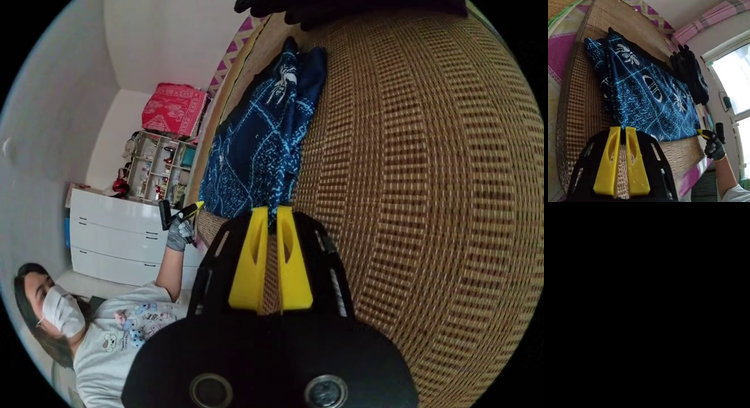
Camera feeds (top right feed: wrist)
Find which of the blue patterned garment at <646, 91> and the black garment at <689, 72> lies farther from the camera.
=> black garment
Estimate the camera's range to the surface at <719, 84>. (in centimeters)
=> 143.2
